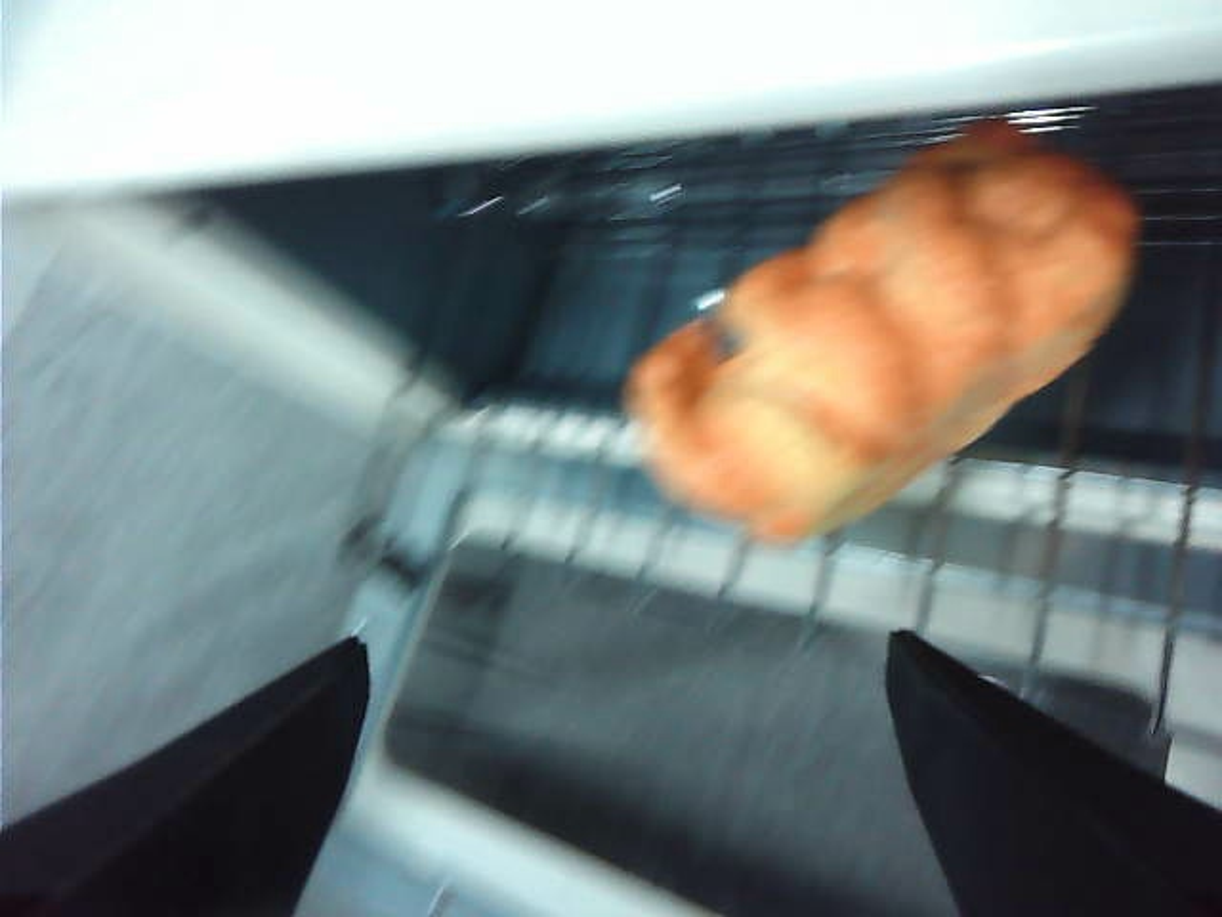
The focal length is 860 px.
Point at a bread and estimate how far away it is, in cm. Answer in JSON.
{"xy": [898, 325], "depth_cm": 16.5}
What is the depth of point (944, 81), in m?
0.087
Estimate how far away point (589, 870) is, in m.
0.278
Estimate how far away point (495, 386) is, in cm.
33.0
